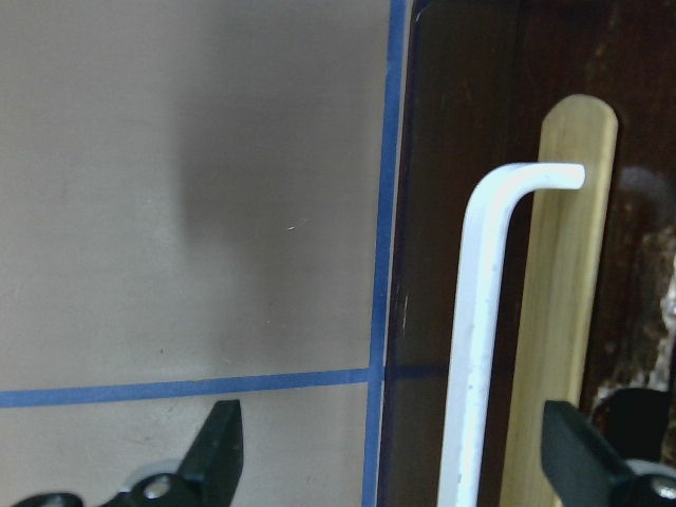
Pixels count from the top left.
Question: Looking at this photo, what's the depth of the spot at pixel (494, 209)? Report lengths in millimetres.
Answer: 141 millimetres from the camera.

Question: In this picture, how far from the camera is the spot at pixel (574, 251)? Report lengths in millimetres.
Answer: It's roughly 147 millimetres from the lens.

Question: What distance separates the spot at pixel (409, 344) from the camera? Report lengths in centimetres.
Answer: Roughly 28.9 centimetres.

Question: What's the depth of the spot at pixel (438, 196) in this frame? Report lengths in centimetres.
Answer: Its depth is about 25.5 centimetres.

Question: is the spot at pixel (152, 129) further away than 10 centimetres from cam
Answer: Yes

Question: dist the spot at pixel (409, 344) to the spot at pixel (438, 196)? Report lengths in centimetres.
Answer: ~9.0 centimetres

